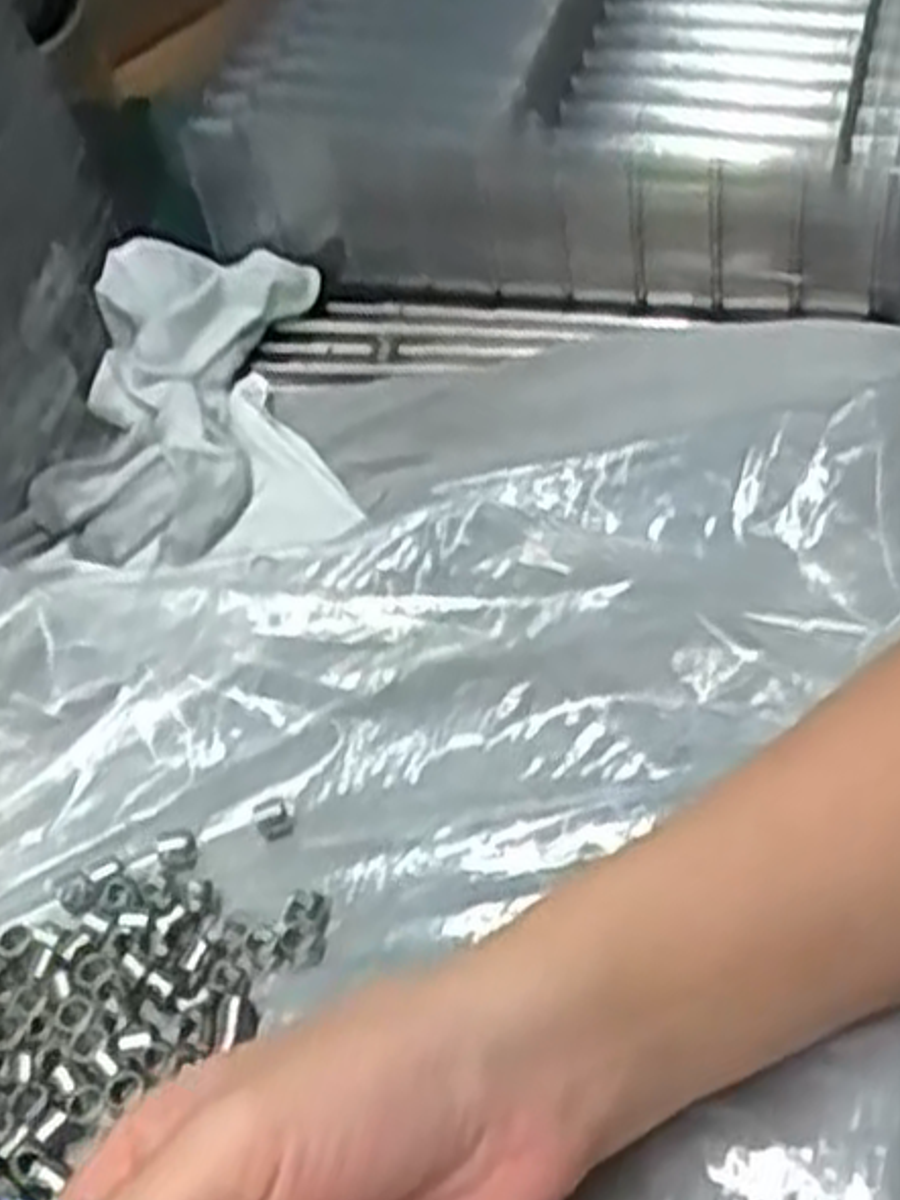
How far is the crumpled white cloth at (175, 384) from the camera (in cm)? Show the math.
Edges: (27, 508), (362, 511)
Real size ≈ 11.9 cm
Size in pixels = √((362 - 27)² + (511 - 508)²) = 335 px
Focal length ≈ 1470 px
Distance from the camera = focal length · real size / size in pixels = 1470 · 11.9 / 335 = 52.2 cm
